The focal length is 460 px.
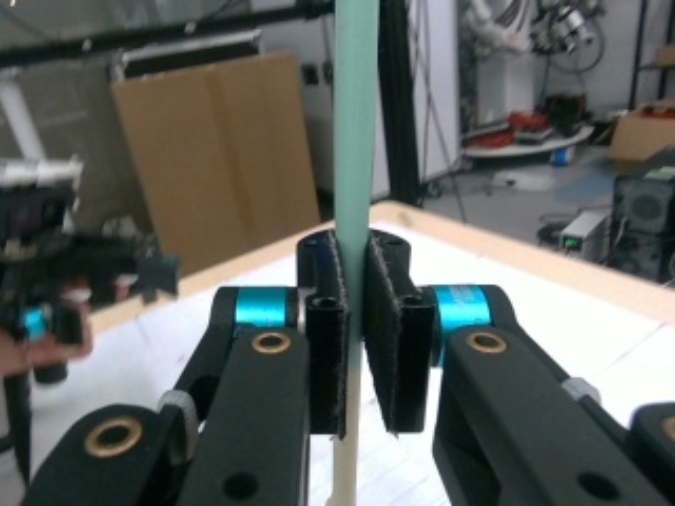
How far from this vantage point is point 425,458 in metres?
0.322

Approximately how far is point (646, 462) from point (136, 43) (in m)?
1.240

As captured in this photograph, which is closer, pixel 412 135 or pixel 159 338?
pixel 159 338

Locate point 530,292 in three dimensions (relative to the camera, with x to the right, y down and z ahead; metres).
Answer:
(0.199, 0.040, 0.490)

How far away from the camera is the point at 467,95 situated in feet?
10.588

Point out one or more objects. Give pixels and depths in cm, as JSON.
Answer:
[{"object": "green handle", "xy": [357, 127], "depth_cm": 8.9}]

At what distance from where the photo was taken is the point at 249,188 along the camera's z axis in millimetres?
2097

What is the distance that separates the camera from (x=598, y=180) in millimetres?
2605

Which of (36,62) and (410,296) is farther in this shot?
(36,62)

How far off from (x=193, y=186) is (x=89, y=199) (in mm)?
879

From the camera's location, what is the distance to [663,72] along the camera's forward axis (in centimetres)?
308.0

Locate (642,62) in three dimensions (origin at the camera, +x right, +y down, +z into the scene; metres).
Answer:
(1.945, -1.224, 3.082)

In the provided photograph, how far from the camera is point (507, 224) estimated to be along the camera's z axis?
2.287 meters

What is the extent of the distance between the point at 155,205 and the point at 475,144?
2086 millimetres

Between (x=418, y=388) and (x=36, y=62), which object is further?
(x=36, y=62)

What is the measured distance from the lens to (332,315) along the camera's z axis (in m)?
0.078

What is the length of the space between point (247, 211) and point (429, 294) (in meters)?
2.097

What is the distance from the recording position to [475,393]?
0.062 metres
